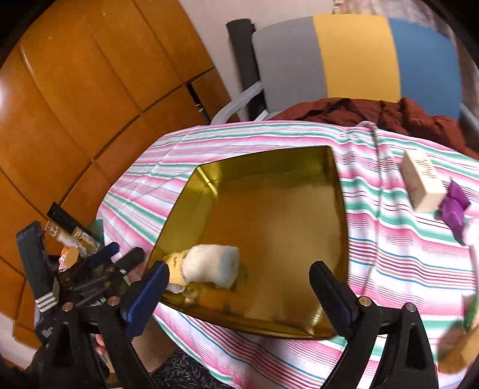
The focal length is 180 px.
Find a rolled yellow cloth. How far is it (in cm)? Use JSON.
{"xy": [174, 263], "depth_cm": 24.9}
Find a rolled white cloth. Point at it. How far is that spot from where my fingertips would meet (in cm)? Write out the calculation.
Where the fingertips would meet: at (240, 260), depth ≈ 12.9 cm
Rolled white cloth: at (213, 266), depth ≈ 21.8 cm
Ahead = object depth - fingertip depth = 21.8 - 12.9 = 8.9 cm
Right of the fingertips ≈ -3.2 cm
Down from the fingertips ≈ 3.3 cm
Straight-line distance = √(ahead² + right² + down²) = √(8.9² + (-3.2)² + 3.3²) = 10.0 cm
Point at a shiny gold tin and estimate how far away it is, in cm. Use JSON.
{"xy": [269, 168], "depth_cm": 34.1}
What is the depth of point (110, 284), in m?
0.127
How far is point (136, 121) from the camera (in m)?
0.817
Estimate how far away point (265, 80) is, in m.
0.839
